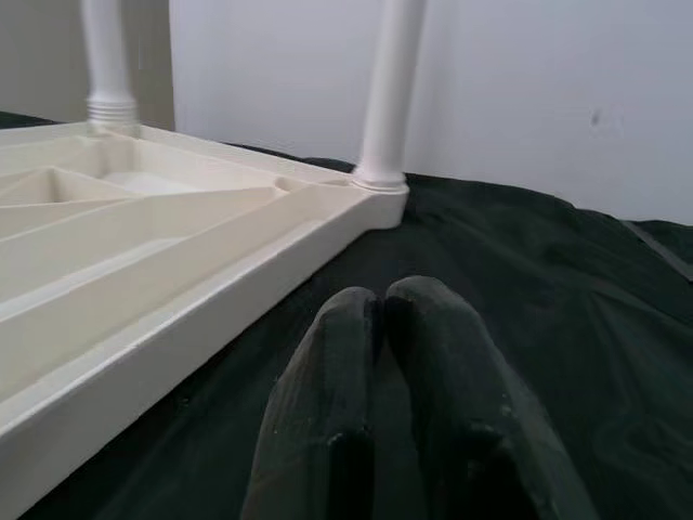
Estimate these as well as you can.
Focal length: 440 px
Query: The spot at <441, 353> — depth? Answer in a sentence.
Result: The z-distance from the camera to the spot at <441, 353> is 68 mm.
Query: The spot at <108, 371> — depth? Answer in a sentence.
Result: The z-distance from the camera to the spot at <108, 371> is 139 mm.
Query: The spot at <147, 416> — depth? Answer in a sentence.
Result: The z-distance from the camera to the spot at <147, 416> is 162 mm.
